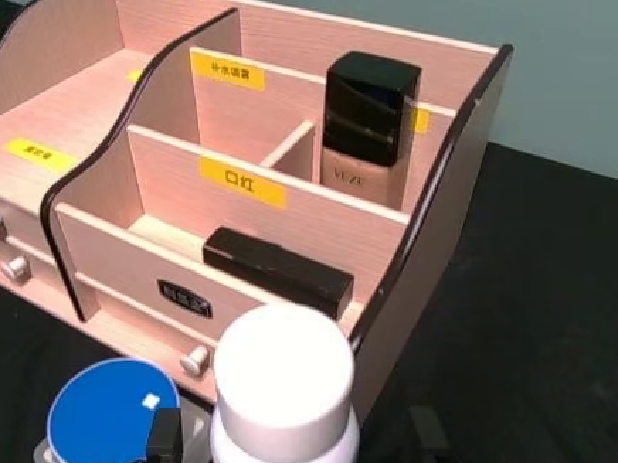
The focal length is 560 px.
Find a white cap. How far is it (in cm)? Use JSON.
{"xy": [282, 366], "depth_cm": 14.0}
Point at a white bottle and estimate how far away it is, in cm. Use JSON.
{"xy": [282, 436], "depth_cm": 13.4}
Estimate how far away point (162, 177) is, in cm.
30.4
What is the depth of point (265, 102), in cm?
31.2
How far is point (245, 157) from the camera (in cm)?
34.6
